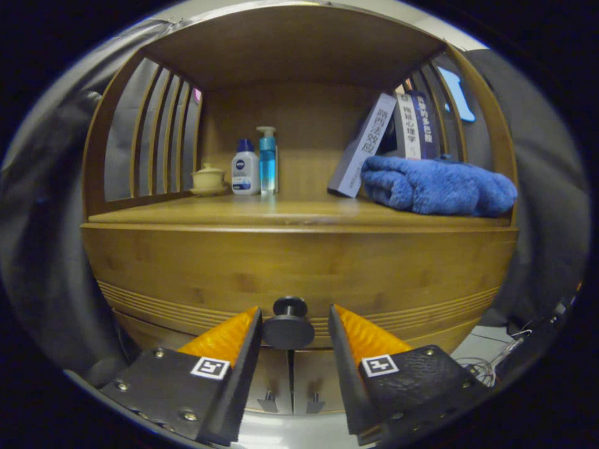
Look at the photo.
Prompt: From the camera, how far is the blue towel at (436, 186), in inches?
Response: 5.7

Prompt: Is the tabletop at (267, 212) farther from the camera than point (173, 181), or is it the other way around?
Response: point (173, 181)

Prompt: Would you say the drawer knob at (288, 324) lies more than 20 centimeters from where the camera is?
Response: No

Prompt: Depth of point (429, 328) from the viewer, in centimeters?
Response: 15.6

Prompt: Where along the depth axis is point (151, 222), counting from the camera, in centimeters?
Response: 15.5

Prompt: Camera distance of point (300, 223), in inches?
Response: 6.0

